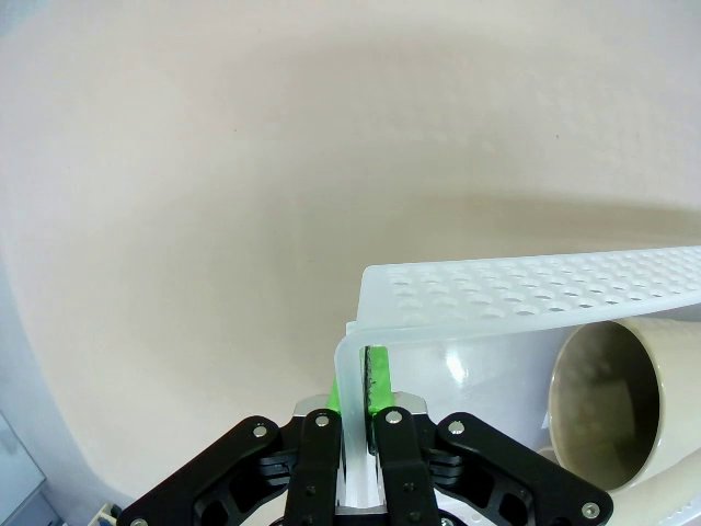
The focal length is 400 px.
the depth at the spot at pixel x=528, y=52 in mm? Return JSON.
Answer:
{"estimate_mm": 174}
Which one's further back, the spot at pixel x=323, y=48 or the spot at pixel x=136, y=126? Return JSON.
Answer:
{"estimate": "spot at pixel x=136, y=126"}
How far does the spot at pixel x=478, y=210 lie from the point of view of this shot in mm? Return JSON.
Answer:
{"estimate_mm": 211}
